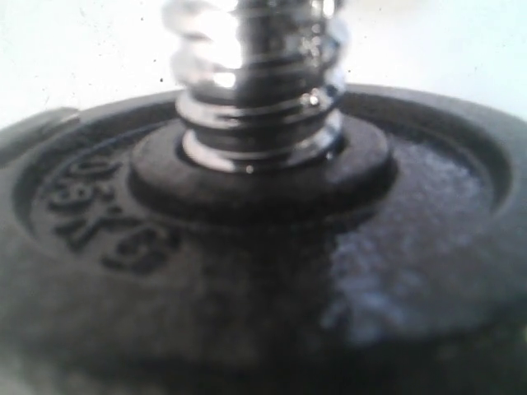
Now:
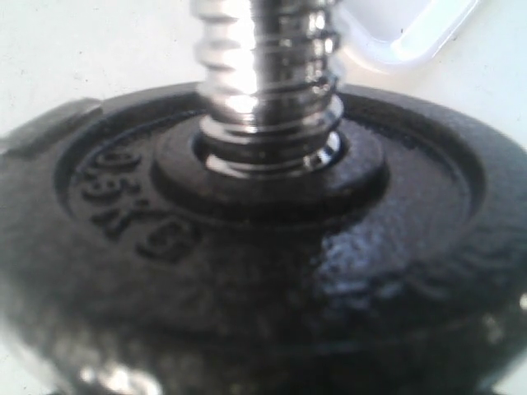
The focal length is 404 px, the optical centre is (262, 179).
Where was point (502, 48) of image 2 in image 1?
out of view
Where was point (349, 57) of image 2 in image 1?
out of view
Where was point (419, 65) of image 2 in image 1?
out of view
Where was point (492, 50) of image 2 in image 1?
out of view
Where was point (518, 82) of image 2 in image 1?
out of view
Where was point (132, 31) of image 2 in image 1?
out of view
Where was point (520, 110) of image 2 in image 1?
out of view
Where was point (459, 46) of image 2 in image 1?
out of view
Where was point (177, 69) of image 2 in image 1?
out of view
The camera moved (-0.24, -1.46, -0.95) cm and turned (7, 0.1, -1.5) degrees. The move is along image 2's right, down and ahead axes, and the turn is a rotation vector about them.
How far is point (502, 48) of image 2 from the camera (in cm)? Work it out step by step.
In image 1: out of view, so can't triangulate
Estimated depth ≈ 24.4 cm
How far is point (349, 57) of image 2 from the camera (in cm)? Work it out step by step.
In image 1: out of view, so can't triangulate
Estimated depth ≈ 22.5 cm
